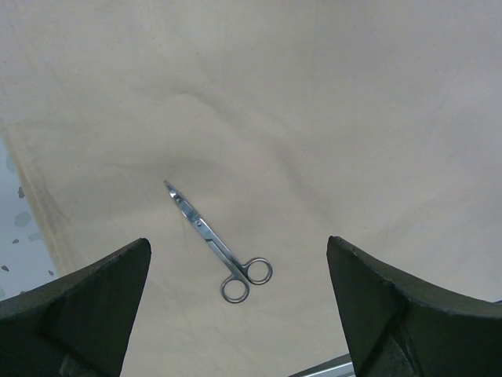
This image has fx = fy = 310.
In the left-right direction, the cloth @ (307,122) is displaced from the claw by 57 mm right.
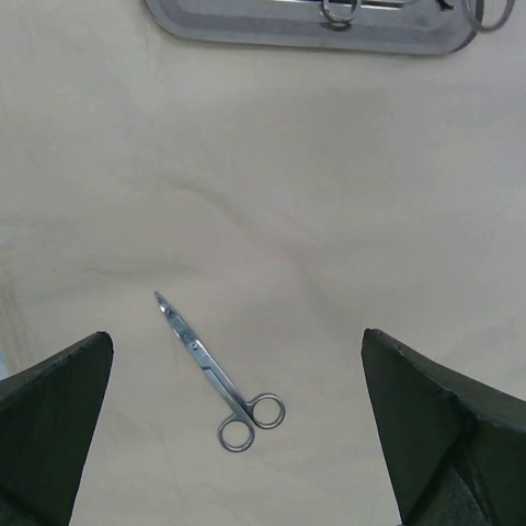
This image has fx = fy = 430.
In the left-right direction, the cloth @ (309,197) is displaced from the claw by 45 mm right.
